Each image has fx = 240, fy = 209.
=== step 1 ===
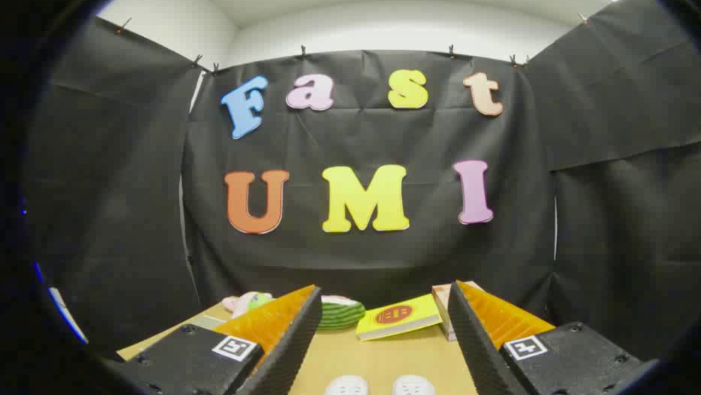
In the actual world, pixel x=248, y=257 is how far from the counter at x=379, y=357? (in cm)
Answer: ~71.9 cm
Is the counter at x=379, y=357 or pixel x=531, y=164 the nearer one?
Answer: the counter at x=379, y=357
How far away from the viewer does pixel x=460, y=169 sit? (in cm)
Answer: ~92.9 cm
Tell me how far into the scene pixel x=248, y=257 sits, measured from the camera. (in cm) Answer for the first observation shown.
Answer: ~98.6 cm
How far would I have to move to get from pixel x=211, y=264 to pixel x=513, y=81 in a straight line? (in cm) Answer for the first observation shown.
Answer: ~186.0 cm
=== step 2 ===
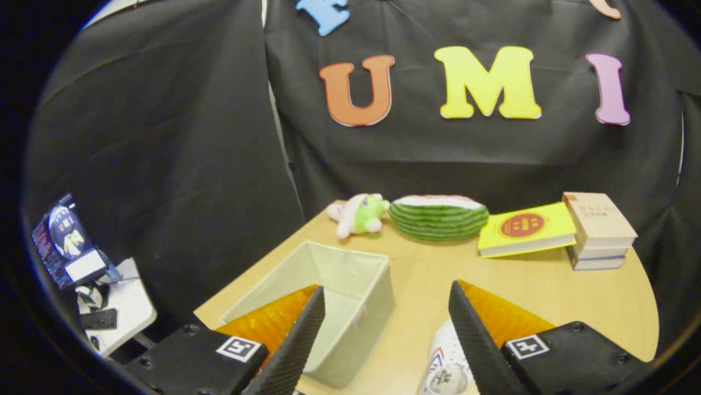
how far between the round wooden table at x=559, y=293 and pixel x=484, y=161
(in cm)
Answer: ~55.8 cm
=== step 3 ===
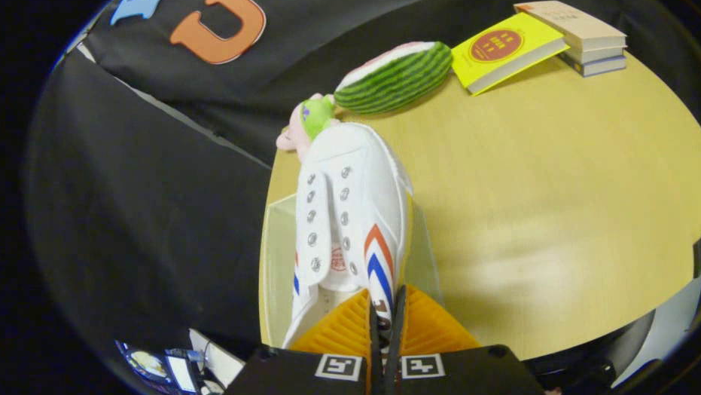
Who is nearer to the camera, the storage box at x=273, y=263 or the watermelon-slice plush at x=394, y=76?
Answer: the storage box
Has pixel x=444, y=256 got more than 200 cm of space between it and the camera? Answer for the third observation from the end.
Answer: no
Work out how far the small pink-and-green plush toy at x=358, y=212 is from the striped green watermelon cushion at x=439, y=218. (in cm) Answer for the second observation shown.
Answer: ~25.0 cm
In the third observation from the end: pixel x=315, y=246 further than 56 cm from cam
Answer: yes
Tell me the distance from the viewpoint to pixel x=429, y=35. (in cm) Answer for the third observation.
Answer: ~53.8 cm
